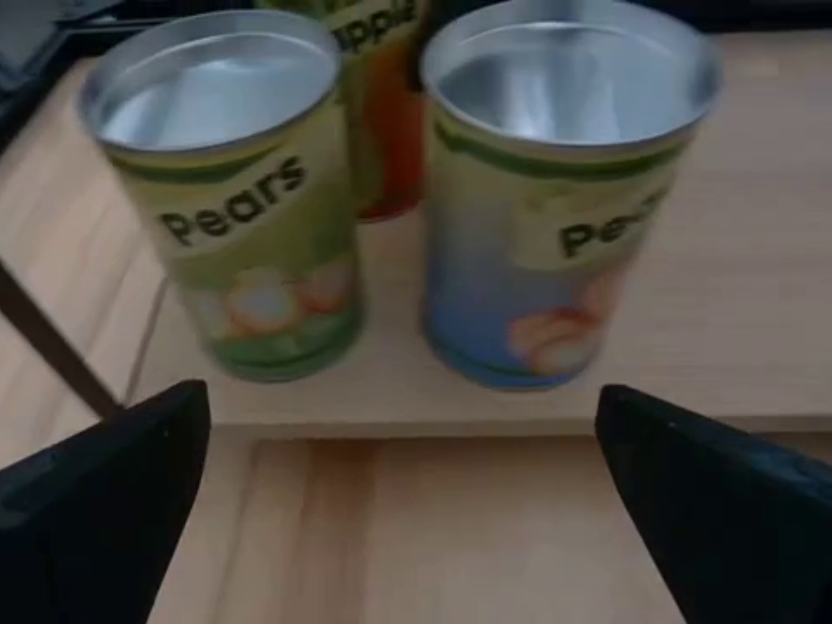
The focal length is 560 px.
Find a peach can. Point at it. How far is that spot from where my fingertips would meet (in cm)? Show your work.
Where the fingertips would meet: pixel (418, 415), depth ≈ 11.0 cm
Peach can: pixel (560, 191), depth ≈ 12.2 cm
Forward = object depth - fingertip depth = 12.2 - 11.0 = 1.2 cm
Right of the fingertips ≈ 3.2 cm
Down from the fingertips ≈ -4.7 cm
Straight-line distance = sqrt(forward^2 + right^2 + down^2) = sqrt(1.2^2 + 3.2^2 + (-4.7)^2) = 5.8 cm
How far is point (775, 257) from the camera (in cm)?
21.9
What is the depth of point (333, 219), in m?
0.156
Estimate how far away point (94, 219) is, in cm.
32.0
